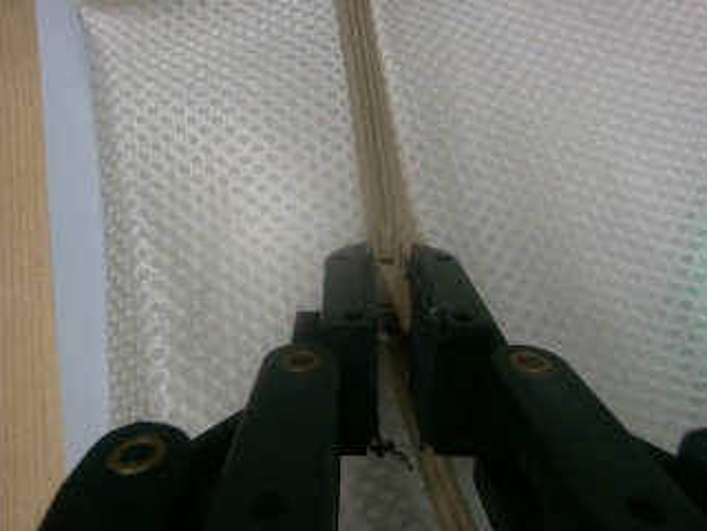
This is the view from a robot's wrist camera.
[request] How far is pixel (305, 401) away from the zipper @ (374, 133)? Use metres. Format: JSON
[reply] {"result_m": 0.086}
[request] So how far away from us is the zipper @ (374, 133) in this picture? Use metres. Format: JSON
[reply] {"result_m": 0.130}
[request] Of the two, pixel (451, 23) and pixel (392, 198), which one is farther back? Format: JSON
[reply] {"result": "pixel (451, 23)"}
